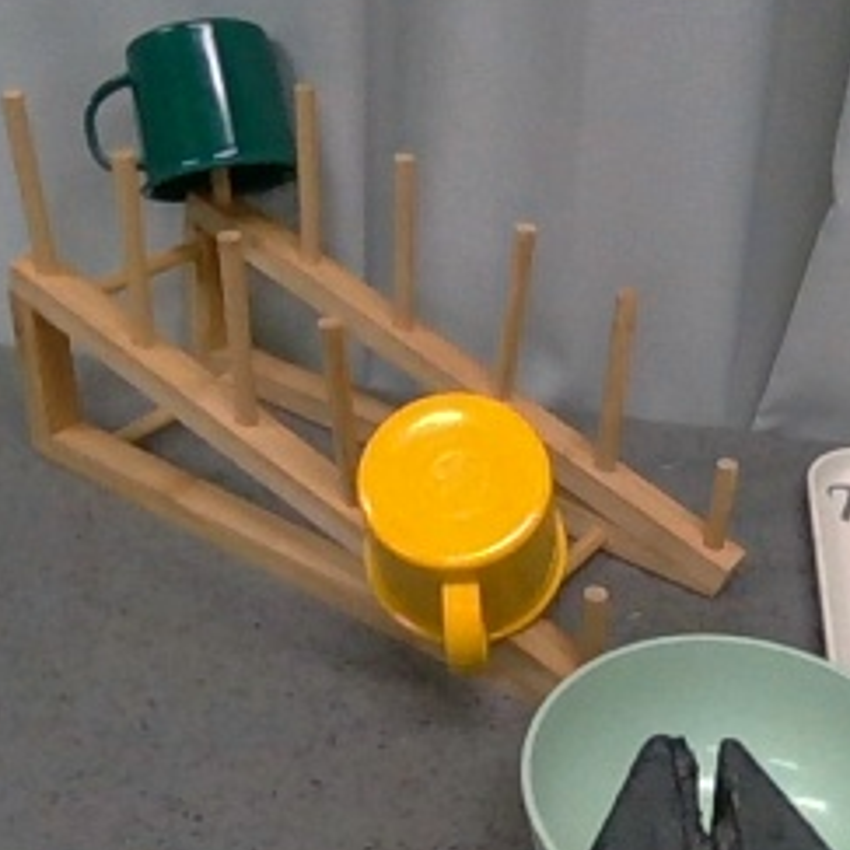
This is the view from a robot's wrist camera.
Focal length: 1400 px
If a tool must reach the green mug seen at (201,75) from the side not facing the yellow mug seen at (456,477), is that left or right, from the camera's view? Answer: left
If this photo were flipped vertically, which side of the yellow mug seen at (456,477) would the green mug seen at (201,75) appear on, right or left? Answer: left
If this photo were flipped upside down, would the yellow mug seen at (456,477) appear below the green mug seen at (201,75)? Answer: no
